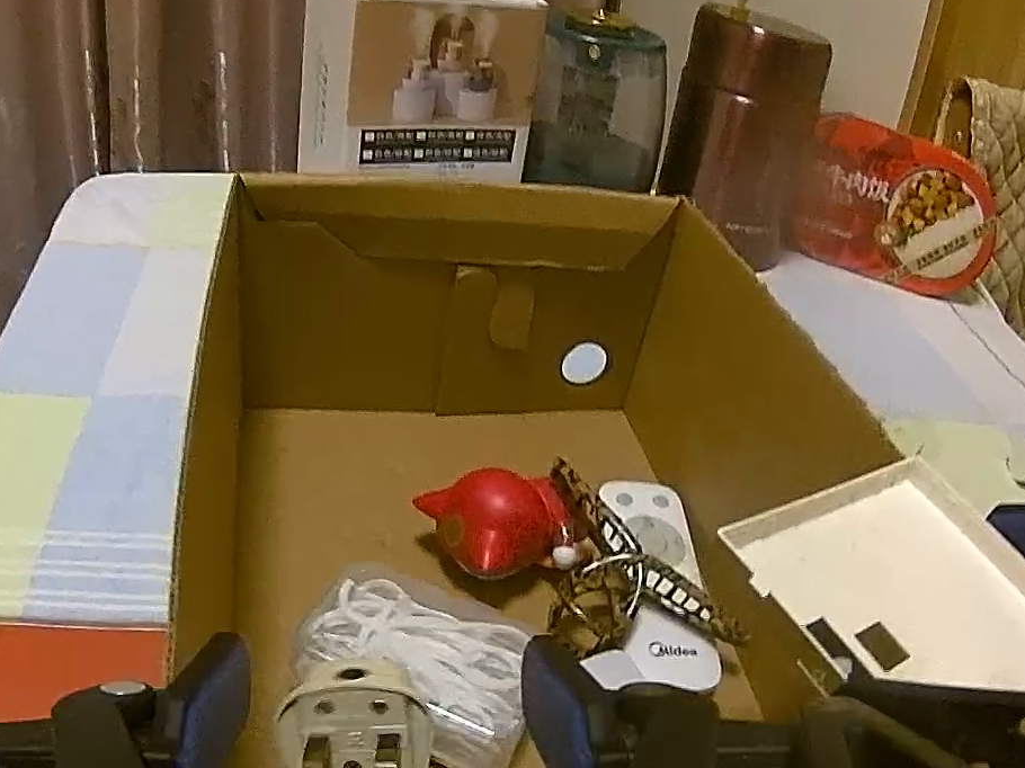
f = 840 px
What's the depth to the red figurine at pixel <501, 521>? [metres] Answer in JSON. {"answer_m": 0.328}
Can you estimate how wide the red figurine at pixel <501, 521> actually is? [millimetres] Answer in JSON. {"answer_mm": 55}
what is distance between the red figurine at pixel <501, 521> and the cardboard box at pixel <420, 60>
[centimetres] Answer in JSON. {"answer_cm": 31.7}
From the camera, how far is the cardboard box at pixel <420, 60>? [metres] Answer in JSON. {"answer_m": 0.490}
